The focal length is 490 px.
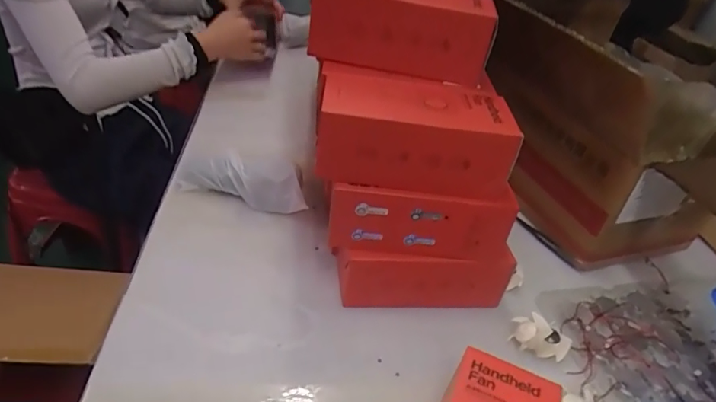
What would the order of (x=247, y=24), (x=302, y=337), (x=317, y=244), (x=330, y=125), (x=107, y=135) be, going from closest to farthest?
(x=330, y=125)
(x=302, y=337)
(x=317, y=244)
(x=247, y=24)
(x=107, y=135)

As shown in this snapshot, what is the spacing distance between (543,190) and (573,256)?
0.105 m

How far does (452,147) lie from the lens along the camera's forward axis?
0.435m

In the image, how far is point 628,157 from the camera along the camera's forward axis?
0.544m

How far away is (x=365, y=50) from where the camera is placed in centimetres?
49.7

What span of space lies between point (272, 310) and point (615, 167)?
0.426 meters

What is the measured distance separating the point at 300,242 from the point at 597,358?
14.08 inches

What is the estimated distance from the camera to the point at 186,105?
3.147ft

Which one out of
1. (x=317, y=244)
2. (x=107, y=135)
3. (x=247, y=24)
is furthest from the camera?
(x=107, y=135)

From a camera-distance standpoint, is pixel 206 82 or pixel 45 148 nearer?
pixel 206 82

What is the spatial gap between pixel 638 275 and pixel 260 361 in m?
0.486

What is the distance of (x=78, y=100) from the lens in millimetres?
818

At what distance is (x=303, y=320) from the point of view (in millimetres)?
514

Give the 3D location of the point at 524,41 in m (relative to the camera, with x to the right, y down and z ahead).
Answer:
(0.233, -0.223, 0.680)

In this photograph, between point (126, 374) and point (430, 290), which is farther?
point (430, 290)

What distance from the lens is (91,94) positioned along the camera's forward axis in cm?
81.3

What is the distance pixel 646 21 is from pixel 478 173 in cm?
129.5

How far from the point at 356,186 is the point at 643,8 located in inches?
52.23

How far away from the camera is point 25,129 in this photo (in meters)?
1.011

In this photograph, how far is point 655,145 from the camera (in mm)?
684

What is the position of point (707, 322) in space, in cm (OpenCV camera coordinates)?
(41.2, 14.3, 57.4)

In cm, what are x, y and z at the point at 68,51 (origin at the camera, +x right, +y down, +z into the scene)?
(-45.3, -23.5, 76.3)

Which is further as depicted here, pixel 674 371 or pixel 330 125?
pixel 674 371
